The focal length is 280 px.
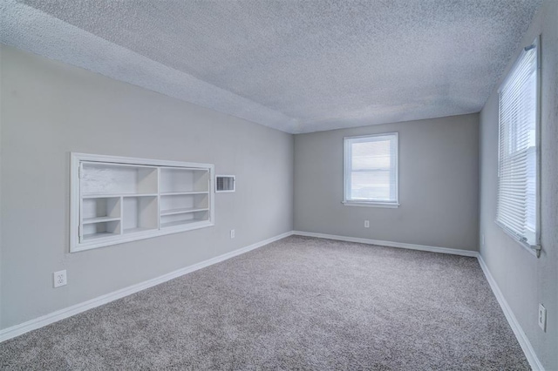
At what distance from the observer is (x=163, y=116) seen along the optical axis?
323 cm

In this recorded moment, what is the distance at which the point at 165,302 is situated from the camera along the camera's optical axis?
104 inches

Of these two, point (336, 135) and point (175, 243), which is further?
point (336, 135)

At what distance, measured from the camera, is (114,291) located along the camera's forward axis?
8.98ft

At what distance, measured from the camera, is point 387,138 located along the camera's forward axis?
493 cm

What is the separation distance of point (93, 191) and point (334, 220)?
3999 millimetres

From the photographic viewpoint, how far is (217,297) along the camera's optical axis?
275cm

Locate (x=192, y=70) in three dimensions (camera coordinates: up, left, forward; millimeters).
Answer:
(1138, 861, 2764)

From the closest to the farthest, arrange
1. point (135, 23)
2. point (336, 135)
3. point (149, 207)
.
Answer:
point (135, 23) → point (149, 207) → point (336, 135)

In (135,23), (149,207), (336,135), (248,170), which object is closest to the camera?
(135,23)

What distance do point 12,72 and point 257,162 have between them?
320cm

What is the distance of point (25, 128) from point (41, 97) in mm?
287

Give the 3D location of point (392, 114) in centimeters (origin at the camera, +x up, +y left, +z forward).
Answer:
(112, -179, 437)

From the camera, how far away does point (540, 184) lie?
5.52ft

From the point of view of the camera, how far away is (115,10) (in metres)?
1.81

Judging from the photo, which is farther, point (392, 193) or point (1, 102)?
point (392, 193)

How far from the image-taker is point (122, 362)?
1781mm

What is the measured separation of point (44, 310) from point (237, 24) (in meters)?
2.72

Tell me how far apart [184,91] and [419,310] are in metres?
3.31

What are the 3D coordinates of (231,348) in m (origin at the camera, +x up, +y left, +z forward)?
(-1.13, 0.33, 1.92)

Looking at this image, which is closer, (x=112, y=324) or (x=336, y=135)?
(x=112, y=324)

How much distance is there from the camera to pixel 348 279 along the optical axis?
3.25 metres

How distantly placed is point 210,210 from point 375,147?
10.3 ft
